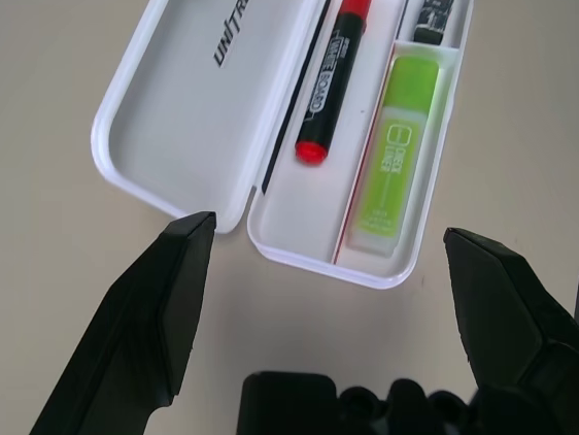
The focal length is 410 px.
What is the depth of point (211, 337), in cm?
20.5
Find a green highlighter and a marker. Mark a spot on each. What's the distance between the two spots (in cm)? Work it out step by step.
Green highlighter: at (375, 232), depth ≈ 20.2 cm
Marker: at (321, 114), depth ≈ 22.1 cm
Difference in the image plane ≈ 6.8 cm
Depth difference = 22.1 - 20.2 = 1.9 cm
Straight-line distance = √(difference in the image plane² + depth difference²) = √(6.8² + 1.9²) = 7.1 cm
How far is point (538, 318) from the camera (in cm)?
7.9
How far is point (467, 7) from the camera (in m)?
0.241
